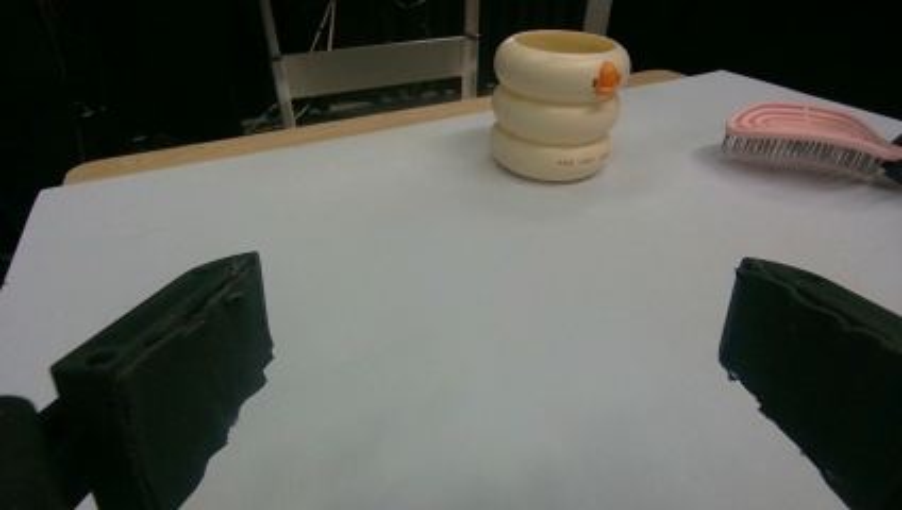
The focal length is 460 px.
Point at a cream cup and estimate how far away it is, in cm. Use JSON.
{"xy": [558, 103], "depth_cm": 33.5}
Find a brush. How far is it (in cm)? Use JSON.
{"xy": [809, 139], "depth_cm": 37.3}
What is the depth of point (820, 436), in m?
0.068
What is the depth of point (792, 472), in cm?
18.4
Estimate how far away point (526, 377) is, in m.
0.220
